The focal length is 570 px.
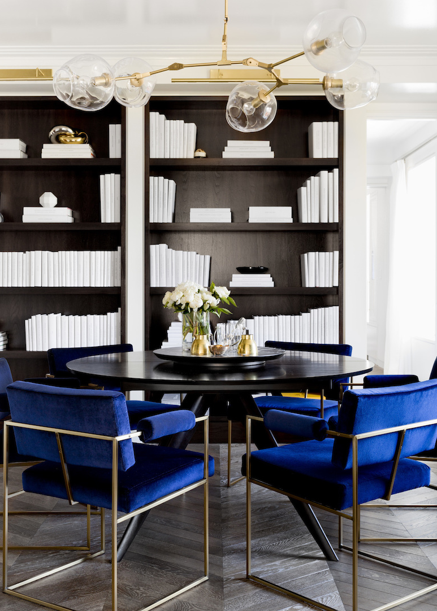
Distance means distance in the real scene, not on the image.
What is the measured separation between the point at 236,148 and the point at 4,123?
1.92 meters

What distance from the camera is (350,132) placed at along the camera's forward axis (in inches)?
179

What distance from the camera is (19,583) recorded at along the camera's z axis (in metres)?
2.15

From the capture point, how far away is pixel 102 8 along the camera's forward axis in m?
3.81

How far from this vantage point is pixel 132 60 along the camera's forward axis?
2.65m

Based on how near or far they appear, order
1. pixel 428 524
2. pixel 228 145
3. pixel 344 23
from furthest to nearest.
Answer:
pixel 228 145 → pixel 428 524 → pixel 344 23

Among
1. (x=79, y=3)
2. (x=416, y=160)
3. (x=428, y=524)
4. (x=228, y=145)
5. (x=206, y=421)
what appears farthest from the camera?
(x=416, y=160)

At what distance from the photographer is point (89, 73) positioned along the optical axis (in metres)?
2.40

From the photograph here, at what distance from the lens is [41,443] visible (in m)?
1.97

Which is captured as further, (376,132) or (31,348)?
(376,132)

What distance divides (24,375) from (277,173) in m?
2.64

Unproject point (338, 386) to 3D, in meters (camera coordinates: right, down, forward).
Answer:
(0.68, 0.46, 3.26)

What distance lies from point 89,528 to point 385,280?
670cm

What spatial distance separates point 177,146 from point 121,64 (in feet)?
5.71

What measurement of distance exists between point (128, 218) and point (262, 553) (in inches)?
108

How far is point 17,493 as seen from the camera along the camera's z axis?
2548 mm

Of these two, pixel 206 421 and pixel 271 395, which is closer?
pixel 206 421

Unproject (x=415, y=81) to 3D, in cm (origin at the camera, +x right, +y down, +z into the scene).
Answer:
(149, -170, 438)

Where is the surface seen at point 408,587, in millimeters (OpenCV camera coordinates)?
(716, 1065, 2163)

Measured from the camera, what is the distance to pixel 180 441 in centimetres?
292

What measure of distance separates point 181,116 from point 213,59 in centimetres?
50

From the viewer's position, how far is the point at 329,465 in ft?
6.91

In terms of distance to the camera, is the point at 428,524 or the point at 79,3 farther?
the point at 79,3
